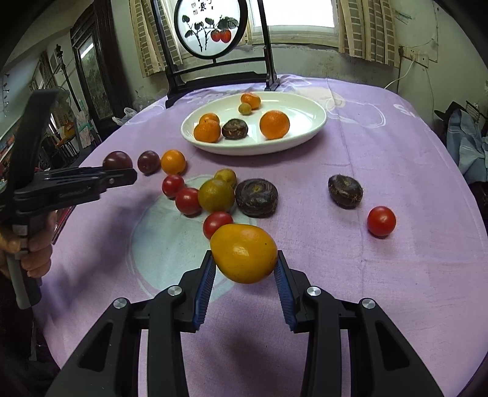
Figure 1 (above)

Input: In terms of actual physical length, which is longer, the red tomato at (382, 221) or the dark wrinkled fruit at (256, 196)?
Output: dark wrinkled fruit
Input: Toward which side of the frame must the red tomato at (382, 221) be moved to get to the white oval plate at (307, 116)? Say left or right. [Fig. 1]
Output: left
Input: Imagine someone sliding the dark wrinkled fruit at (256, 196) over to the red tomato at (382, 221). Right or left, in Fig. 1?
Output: right
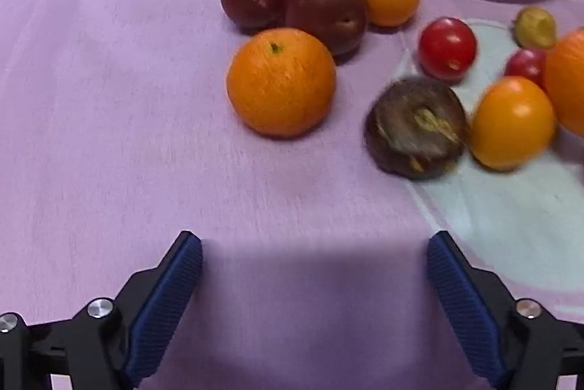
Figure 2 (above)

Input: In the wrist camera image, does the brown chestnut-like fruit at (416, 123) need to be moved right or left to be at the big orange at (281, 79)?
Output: left
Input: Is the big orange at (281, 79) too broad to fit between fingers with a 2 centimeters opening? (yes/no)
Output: Yes.
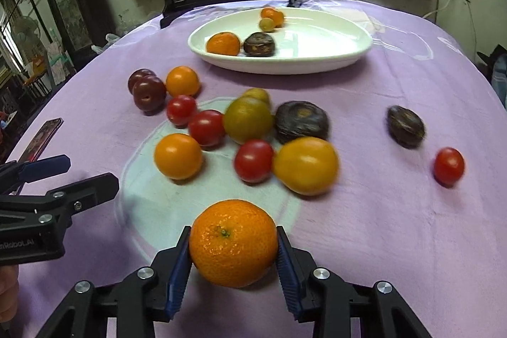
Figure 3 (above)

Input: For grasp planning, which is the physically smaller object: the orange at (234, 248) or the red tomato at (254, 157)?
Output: red tomato
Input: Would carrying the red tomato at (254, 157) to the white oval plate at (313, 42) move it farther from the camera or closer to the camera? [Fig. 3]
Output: farther
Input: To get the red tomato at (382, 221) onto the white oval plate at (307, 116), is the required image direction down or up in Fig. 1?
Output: up
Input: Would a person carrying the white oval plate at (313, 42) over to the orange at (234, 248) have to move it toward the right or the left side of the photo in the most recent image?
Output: left
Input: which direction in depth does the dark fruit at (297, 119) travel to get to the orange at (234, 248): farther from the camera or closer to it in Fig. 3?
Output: closer
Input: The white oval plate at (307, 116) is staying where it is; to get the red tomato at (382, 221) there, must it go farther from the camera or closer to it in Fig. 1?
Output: farther
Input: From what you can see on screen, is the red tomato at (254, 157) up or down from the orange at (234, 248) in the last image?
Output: up
